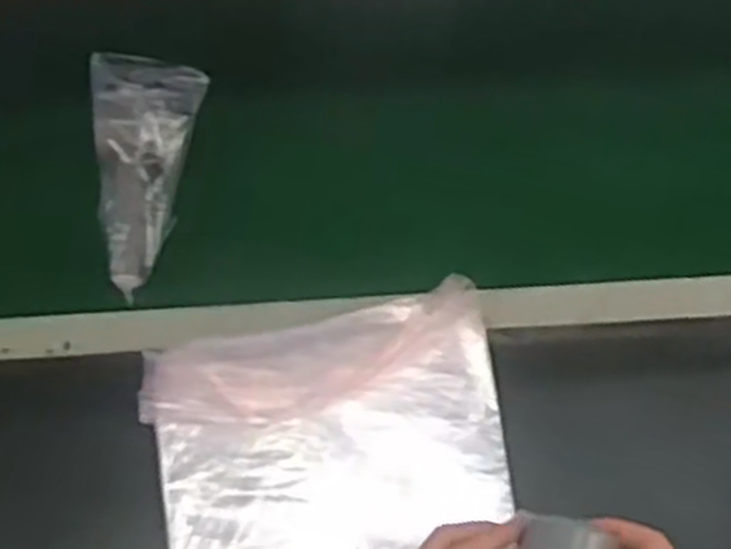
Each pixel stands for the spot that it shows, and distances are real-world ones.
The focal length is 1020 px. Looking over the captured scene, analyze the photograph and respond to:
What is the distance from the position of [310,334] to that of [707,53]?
488 mm

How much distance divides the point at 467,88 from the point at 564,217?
15.9 centimetres

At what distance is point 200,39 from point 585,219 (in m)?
0.403

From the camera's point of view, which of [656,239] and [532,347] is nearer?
[532,347]

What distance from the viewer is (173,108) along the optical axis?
81.1 cm

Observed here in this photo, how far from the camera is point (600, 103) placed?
977mm

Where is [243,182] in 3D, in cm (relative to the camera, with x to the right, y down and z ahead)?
(-11.0, -8.3, 93.8)

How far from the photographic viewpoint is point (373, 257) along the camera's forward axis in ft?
3.278

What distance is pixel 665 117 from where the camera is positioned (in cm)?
97.5

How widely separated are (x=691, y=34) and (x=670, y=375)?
362mm

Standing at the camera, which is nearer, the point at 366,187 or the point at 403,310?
the point at 403,310

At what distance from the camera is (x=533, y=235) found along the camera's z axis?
100.7cm

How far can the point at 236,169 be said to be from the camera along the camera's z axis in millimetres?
932

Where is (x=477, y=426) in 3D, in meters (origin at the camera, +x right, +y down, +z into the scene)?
(0.084, 0.113, 0.749)

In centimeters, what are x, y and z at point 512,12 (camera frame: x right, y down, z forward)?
(13.8, -24.4, 95.1)

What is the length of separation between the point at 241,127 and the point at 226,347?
244 mm

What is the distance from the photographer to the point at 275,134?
36.95 inches

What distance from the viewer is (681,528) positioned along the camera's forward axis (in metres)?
0.745

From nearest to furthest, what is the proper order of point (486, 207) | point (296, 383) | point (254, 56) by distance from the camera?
1. point (296, 383)
2. point (254, 56)
3. point (486, 207)

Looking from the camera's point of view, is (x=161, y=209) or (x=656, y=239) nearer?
(x=161, y=209)

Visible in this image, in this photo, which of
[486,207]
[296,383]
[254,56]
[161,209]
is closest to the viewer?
[296,383]

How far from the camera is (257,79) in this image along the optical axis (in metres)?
0.914

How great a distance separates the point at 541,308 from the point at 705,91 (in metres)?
0.334
